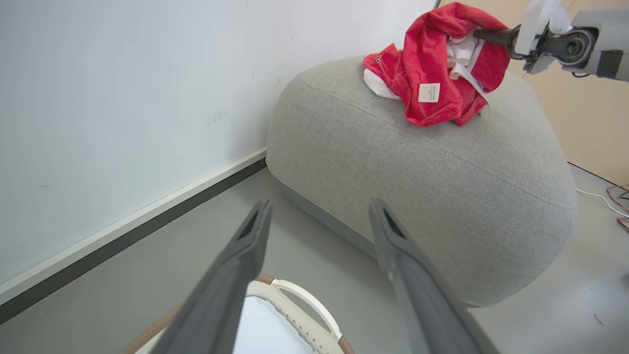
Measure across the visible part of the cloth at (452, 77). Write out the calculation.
Real size: about 17.6 cm
Endpoints: (412, 23), (478, 111)
Apparent size = sqrt((478 - 412)^2 + (111 - 23)^2) = 110 px
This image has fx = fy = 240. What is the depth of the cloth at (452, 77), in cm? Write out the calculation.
Depth = focal length * real size / apparent size = 240 * 17.6 / 110 = 38.4 cm
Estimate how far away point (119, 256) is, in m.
0.47
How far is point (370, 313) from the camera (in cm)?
49.1
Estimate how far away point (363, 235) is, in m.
0.49
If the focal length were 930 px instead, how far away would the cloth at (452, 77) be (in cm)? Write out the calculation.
Depth = focal length * real size / apparent size = 930 * 17.6 / 110 = 148.8 cm
